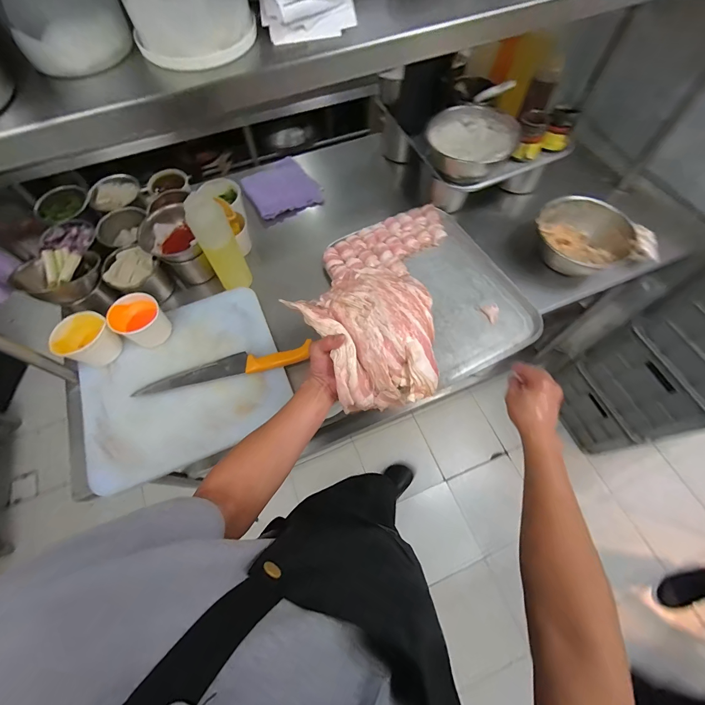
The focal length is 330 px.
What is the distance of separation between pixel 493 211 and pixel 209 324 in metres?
0.82

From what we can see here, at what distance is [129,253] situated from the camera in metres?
0.69

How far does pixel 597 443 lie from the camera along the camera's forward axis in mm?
1260

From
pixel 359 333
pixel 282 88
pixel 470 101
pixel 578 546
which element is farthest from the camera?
pixel 282 88

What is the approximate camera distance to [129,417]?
24.30 inches

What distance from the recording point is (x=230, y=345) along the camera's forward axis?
0.69 meters

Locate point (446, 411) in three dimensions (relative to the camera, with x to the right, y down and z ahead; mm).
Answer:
(403, 251, 1421)

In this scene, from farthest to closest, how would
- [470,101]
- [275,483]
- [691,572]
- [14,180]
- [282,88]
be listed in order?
[282,88] → [14,180] → [691,572] → [470,101] → [275,483]

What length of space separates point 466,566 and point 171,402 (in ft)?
3.88

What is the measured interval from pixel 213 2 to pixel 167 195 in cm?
58.3

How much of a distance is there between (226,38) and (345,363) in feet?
1.27

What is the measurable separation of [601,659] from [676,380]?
0.94 m

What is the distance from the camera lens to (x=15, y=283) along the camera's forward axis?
0.65 metres

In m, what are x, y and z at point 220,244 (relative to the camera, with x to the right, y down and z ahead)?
(-0.268, -0.220, 0.674)

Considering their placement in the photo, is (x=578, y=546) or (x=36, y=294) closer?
(x=578, y=546)

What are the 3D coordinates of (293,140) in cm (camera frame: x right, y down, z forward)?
(-34.1, -122.0, 191.4)

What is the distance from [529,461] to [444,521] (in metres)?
1.02

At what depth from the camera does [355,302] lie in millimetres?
513

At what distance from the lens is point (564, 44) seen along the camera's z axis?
2.146 ft

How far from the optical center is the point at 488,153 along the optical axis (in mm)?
753

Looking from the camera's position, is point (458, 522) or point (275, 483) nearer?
point (275, 483)

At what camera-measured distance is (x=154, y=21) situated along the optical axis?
0.32 m

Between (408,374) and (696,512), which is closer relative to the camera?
(408,374)
